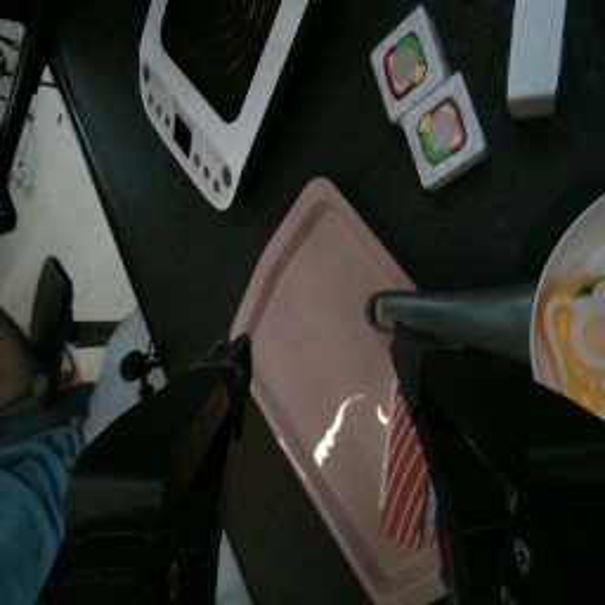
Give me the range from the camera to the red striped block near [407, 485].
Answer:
22.8 cm from the camera.
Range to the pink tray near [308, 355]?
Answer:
Roughly 31.1 cm.
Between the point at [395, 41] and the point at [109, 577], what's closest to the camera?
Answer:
The point at [109, 577], it seems.
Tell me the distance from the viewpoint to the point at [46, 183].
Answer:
Close to 207.7 cm.
